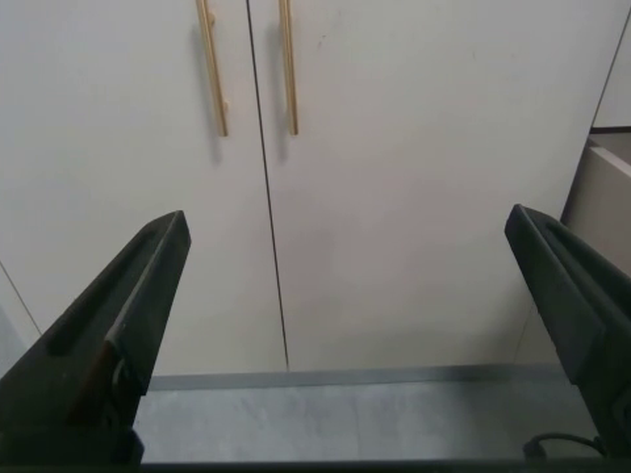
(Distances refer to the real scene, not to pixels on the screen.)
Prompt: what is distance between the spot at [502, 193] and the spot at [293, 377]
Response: About 50.0 cm

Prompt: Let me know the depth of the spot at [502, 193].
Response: About 56.0 cm

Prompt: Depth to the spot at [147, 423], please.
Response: About 79.0 cm

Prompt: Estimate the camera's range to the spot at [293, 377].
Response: About 81.1 cm

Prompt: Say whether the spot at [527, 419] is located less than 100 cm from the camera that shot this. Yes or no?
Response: Yes

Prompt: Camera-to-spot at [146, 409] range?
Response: About 81.2 cm

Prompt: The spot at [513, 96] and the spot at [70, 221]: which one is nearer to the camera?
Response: The spot at [513, 96]

